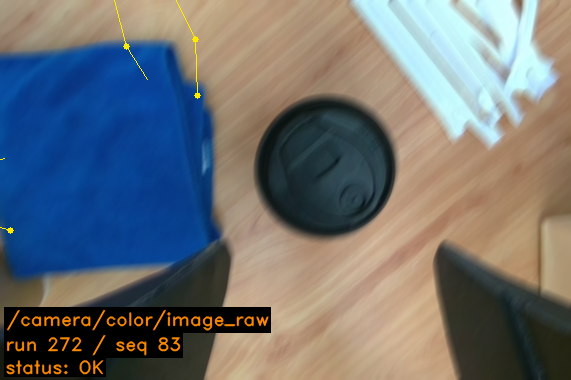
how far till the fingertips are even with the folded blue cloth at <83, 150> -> Along where the gripper points, the separation between its tips and the folded blue cloth at <83, 150> is 0.124m.
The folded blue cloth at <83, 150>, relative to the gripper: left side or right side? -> The folded blue cloth at <83, 150> is positioned to the gripper's left.
